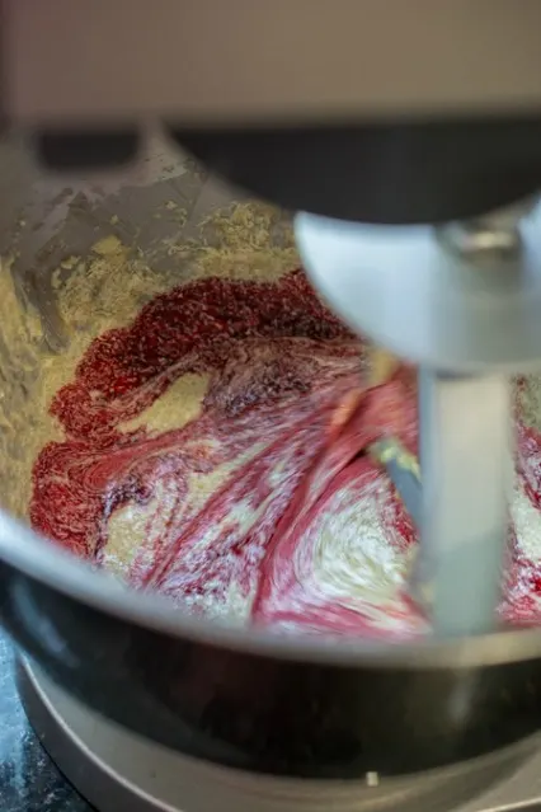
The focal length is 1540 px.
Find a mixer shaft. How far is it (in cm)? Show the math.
Position in the image: (462, 497)
Endpoints: (460, 634), (465, 378)
Apparent size = √((465 − 460)² + (634 − 378)²) = 256 px
True size ≈ 8.5 cm
Distance = focal length × true size ÷ apparent size = 1540 × 8.5 ÷ 256 = 51.1 cm
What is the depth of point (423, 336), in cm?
46.7
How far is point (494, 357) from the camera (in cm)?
46.0
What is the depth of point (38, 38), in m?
0.366
